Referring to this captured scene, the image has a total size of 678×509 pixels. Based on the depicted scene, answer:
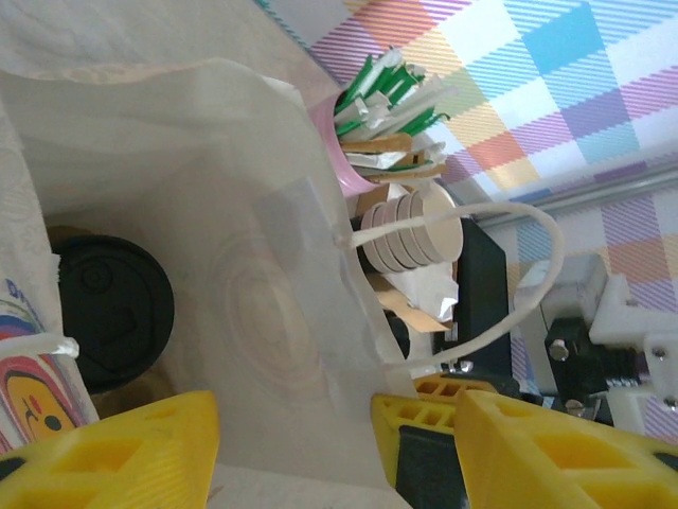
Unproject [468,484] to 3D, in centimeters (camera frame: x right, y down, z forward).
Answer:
(2.9, 4.8, 8.7)

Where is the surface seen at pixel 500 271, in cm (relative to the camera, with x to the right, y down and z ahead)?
(34.9, 3.3, 86.3)

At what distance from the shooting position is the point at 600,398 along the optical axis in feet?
0.413

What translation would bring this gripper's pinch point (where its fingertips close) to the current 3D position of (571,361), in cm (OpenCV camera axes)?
(7.2, -0.3, 3.3)

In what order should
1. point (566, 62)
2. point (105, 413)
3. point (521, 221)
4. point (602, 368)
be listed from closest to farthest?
point (602, 368) → point (105, 413) → point (566, 62) → point (521, 221)

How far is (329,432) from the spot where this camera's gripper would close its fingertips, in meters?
0.149

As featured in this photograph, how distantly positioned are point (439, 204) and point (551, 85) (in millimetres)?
382

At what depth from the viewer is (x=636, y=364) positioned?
0.119m

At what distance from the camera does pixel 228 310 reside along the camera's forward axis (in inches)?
10.06

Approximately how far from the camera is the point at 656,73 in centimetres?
62.6

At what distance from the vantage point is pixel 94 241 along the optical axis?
229mm

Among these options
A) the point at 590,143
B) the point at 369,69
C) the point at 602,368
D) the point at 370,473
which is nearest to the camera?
the point at 602,368

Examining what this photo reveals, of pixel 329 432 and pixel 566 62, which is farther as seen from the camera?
pixel 566 62

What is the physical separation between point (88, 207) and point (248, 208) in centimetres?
10.2

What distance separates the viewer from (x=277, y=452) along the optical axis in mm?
258

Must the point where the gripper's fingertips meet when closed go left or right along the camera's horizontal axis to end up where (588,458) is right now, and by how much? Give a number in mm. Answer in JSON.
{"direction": "right", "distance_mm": 42}

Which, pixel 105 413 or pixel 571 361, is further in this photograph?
pixel 105 413

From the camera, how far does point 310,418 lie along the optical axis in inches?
9.30

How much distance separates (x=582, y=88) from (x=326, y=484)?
2.345ft

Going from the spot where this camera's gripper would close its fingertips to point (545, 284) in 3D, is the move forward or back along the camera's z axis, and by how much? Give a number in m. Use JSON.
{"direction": "forward", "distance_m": 0.041}

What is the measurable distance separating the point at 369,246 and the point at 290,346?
258 millimetres

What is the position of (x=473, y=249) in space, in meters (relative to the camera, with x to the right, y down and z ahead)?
(0.260, -0.012, 0.771)

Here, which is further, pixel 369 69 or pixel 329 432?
pixel 369 69

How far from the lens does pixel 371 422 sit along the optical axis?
206 mm

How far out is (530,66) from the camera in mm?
642

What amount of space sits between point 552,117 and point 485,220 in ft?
1.076

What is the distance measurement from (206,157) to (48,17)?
0.956 feet
